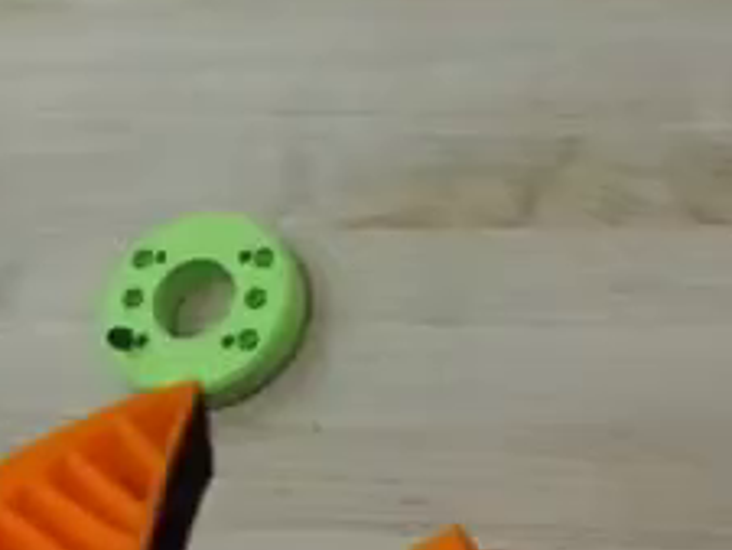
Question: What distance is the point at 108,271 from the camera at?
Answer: About 564 millimeters from the camera.

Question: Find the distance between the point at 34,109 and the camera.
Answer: It's about 624 millimeters away.

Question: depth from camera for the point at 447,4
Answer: Approximately 580 millimeters.

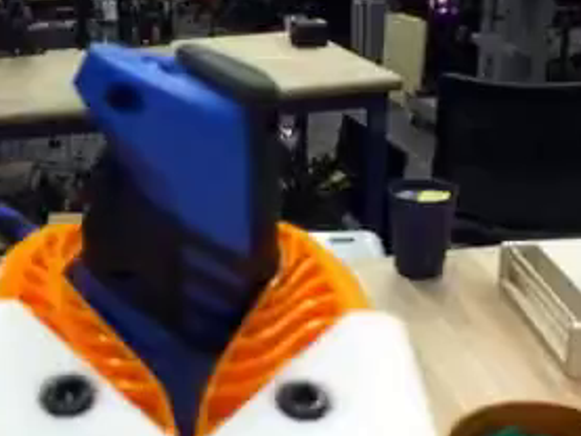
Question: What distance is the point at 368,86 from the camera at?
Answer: About 2463 millimeters from the camera.

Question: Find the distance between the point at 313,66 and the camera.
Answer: It's about 2682 millimeters away.

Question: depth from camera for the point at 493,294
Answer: Approximately 947 millimeters.

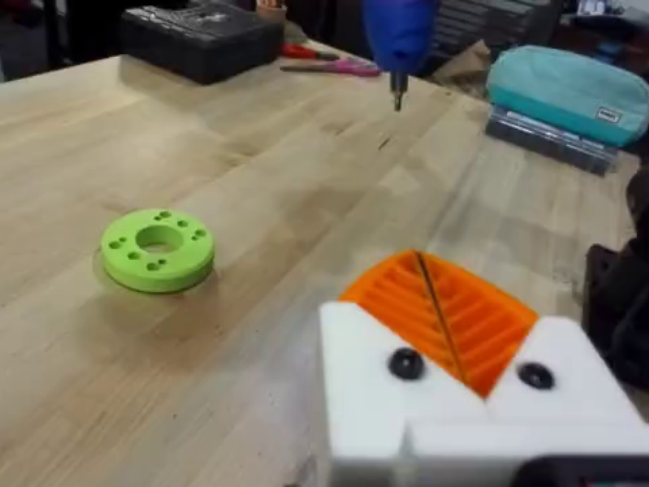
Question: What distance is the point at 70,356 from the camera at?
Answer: About 312 millimeters from the camera.

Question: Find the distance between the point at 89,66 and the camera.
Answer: It's about 682 millimeters away.

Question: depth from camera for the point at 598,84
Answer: Approximately 761 millimeters.

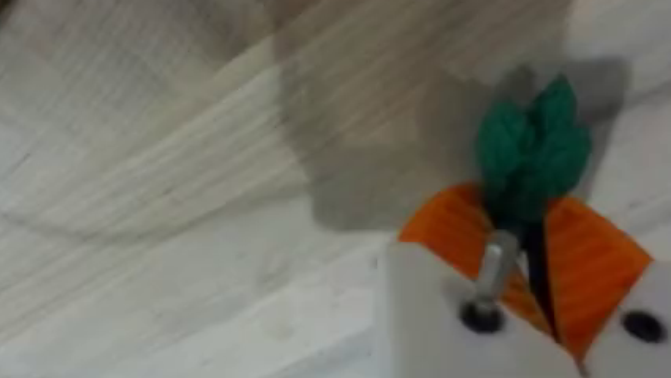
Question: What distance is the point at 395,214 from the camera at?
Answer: About 219 millimeters from the camera.

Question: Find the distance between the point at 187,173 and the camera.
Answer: It's about 203 millimeters away.

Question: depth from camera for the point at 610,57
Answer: Approximately 181 millimeters.

